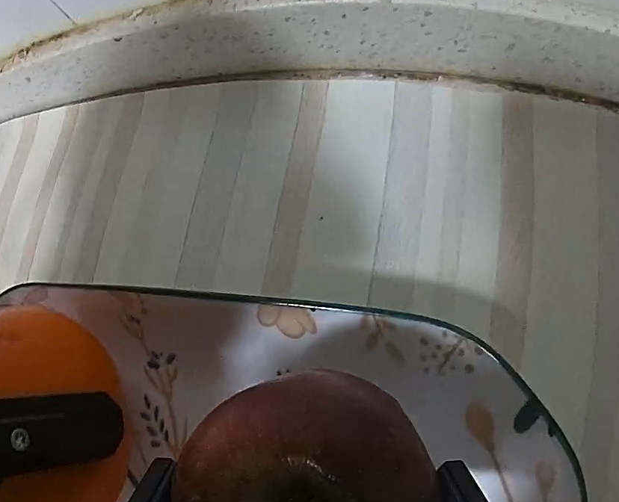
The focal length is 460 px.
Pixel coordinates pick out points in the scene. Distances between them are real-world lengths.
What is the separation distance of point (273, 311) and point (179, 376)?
0.04 m

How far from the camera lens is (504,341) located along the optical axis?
145 millimetres

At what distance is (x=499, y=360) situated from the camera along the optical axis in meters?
0.12

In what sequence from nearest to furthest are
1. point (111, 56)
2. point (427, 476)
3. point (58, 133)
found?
point (427, 476) < point (111, 56) < point (58, 133)

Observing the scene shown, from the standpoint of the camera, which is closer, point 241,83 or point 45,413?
point 45,413

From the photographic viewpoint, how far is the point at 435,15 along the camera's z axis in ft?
0.48

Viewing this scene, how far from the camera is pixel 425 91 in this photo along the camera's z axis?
0.585 feet

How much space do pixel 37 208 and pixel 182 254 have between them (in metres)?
0.10

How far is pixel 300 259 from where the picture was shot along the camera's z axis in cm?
17.2

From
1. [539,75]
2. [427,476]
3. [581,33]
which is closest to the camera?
[427,476]

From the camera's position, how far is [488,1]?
0.452 ft

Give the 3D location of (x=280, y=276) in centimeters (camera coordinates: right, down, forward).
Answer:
(-1.1, 0.9, 17.3)

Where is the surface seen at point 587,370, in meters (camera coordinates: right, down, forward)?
(0.096, 0.036, 0.135)

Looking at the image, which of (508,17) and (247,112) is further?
(247,112)

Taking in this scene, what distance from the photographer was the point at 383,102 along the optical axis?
18.2 centimetres

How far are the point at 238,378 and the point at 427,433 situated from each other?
61 millimetres

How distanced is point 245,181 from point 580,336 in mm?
140

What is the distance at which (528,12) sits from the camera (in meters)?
0.13

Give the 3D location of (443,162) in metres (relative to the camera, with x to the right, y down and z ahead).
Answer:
(0.050, -0.035, 0.168)

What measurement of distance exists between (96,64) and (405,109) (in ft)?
0.49

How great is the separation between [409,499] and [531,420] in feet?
0.17

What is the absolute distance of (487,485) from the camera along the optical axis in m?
0.12

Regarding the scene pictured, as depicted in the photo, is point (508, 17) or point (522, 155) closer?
point (508, 17)
